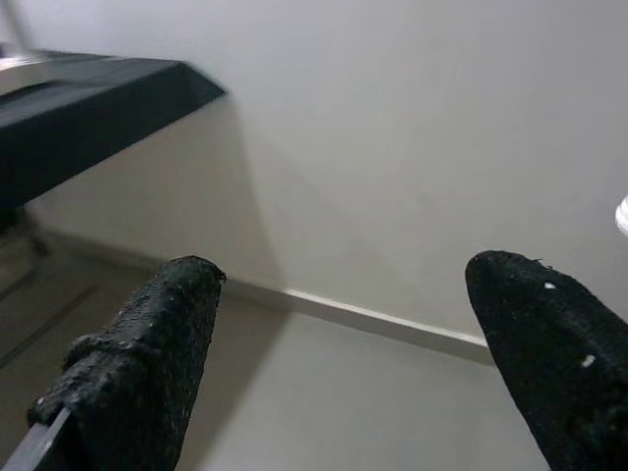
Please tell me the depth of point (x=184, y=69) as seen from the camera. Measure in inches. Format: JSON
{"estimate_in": 32.1}
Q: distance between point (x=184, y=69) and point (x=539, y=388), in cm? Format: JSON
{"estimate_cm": 88.9}
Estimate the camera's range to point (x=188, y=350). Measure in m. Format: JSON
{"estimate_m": 0.076}
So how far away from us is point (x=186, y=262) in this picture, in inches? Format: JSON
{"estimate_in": 3.6}
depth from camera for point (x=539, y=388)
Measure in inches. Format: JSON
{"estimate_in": 2.9}
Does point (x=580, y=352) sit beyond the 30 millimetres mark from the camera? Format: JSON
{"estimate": true}
